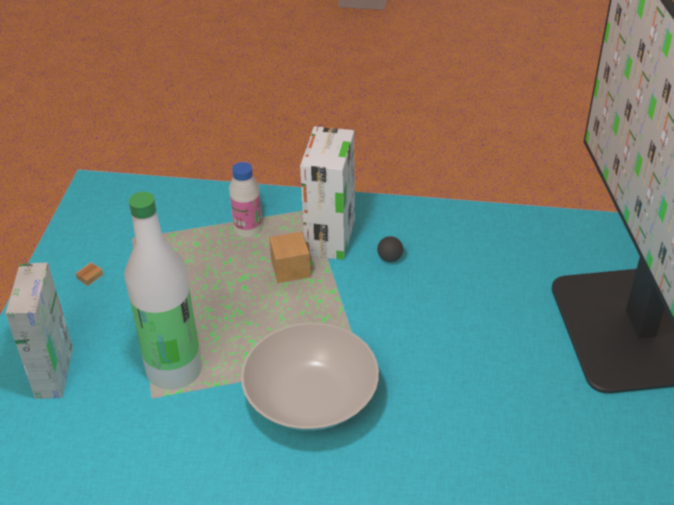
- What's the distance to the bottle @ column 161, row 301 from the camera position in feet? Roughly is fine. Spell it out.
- Four feet.
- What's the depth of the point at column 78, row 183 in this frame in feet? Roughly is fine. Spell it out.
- Six feet.
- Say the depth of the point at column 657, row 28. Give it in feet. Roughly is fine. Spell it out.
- Four feet.
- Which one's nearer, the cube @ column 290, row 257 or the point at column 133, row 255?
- The point at column 133, row 255.
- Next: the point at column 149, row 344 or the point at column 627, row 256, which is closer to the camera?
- The point at column 149, row 344.
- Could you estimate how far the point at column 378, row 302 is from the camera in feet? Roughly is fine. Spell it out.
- Five feet.
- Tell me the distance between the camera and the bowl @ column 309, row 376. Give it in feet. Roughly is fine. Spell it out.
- Four feet.
